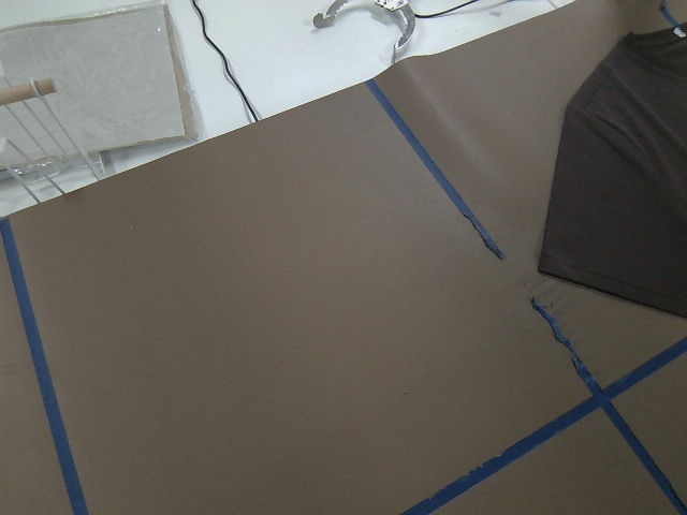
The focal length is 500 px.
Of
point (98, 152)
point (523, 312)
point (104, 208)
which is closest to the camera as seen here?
point (523, 312)

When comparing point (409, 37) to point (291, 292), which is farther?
point (409, 37)

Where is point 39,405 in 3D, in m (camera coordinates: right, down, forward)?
(-0.248, 0.118, 0.404)

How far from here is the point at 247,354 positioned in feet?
1.401

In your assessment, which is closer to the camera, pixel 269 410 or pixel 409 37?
pixel 269 410

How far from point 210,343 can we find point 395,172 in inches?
9.78

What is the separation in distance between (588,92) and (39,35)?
75.3cm

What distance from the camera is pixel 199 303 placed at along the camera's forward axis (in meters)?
0.447

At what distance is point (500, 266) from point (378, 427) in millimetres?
188

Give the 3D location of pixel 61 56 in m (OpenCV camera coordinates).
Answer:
(-0.401, -0.290, 0.706)

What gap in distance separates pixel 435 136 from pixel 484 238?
0.130 m

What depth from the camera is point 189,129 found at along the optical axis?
0.651 metres

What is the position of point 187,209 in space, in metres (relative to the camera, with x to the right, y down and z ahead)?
(-0.153, -0.050, 0.488)

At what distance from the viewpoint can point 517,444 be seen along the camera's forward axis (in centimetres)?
40.0

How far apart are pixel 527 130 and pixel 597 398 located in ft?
0.943

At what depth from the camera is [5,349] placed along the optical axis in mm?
424

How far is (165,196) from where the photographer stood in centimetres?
49.4

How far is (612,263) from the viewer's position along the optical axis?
474 millimetres

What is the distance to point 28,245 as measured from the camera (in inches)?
18.39

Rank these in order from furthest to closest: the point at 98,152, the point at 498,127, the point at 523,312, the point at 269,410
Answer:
the point at 98,152 → the point at 498,127 → the point at 523,312 → the point at 269,410

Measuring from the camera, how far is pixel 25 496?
37.5 centimetres

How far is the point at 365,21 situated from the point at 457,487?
2.182 ft
